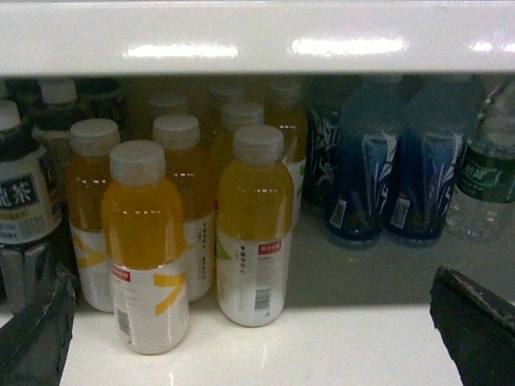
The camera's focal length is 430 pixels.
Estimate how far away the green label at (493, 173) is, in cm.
50.8
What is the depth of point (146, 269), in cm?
32.6
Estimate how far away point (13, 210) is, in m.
0.342
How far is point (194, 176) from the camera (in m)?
0.366
